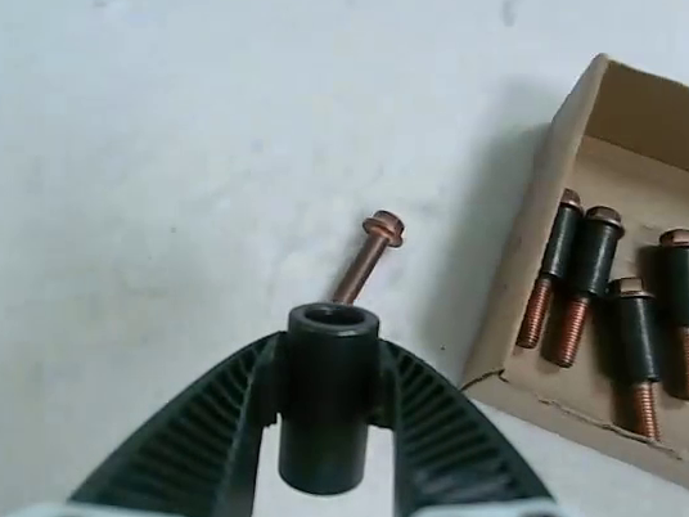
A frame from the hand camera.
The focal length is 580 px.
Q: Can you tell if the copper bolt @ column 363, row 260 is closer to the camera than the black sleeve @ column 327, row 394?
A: no
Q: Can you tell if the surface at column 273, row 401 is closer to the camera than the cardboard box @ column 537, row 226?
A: yes
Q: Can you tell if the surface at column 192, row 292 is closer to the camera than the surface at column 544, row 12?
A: yes
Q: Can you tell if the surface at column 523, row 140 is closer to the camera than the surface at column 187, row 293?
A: no
